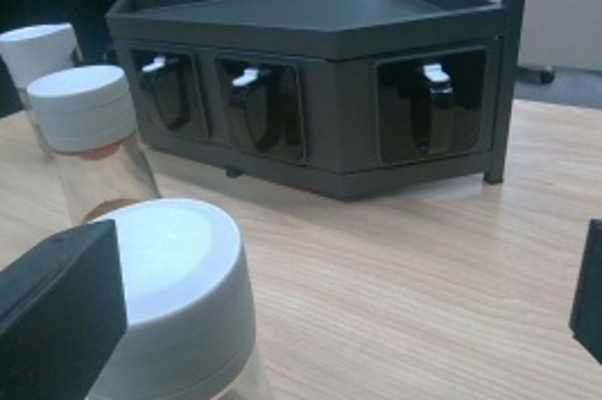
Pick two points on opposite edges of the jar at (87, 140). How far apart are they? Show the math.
Physical size ≈ 5.3 cm
Opposite edges: (54, 152), (134, 125)
Apparent size = sqrt((134 - 54)^2 + (152 - 125)^2) = 84 px
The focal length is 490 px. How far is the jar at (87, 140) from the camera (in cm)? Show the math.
Depth = focal length * physical size / apparent size = 490 * 5.3 / 84 = 30.9 cm
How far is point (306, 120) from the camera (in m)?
0.423
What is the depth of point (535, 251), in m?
0.370
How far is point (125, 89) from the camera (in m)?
0.326
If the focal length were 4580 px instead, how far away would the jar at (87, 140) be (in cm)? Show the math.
Depth = focal length * physical size / apparent size = 4580 * 5.3 / 84 = 289.0 cm
